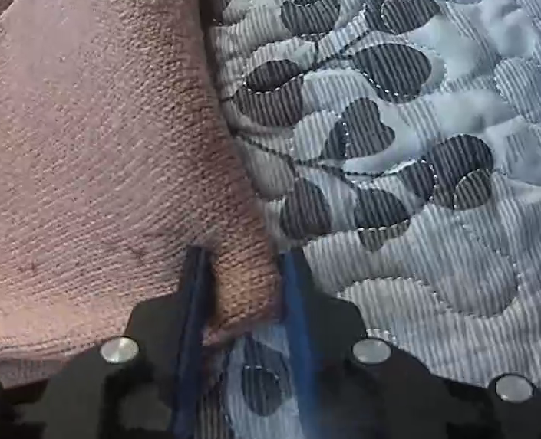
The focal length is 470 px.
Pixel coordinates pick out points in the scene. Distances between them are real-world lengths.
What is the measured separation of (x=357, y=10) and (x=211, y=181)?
0.248 ft

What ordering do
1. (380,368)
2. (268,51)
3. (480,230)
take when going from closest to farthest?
(380,368), (480,230), (268,51)

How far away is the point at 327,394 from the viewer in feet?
0.251

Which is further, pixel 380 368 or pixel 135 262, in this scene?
pixel 135 262

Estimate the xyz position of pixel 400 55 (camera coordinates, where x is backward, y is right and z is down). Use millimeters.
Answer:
(-132, 40, -49)

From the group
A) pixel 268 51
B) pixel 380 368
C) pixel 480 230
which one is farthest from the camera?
pixel 268 51

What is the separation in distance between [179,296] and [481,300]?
2.97 inches

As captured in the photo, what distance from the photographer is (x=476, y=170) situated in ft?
0.396

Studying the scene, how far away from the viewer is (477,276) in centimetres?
11.4

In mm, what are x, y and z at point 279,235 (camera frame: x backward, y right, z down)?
(-131, 3, 5)

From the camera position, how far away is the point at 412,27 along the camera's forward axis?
0.135 m

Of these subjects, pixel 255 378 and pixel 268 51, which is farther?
pixel 268 51

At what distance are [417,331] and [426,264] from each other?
0.058 ft

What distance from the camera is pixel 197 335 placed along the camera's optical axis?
0.302 feet

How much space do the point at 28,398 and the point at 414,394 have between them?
0.223 feet

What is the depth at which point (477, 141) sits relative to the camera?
12.1 cm

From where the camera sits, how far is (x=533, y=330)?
107mm

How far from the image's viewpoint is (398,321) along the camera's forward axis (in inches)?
4.61

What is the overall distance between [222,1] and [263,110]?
50 millimetres

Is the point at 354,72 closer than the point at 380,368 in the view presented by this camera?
No

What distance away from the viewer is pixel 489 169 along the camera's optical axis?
4.71 inches

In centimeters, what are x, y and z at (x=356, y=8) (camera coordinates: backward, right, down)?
(-14.1, 2.9, -6.9)

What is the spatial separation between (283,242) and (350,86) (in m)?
0.050
